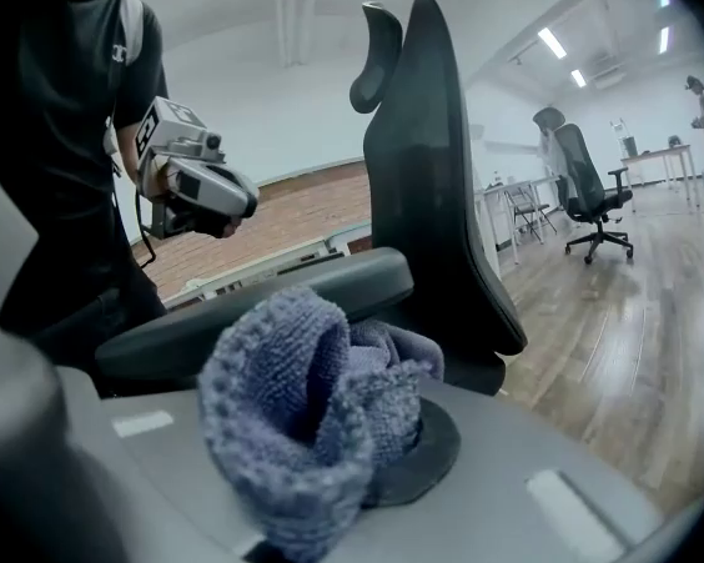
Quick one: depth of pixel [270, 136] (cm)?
135.0
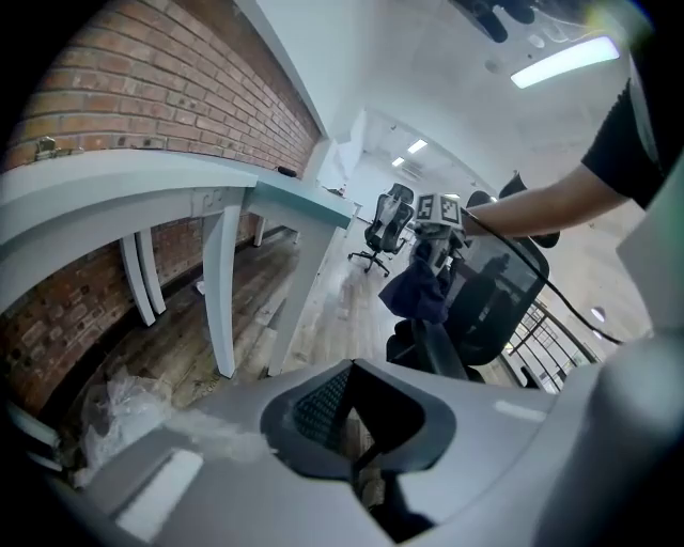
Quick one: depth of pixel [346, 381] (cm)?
9.6
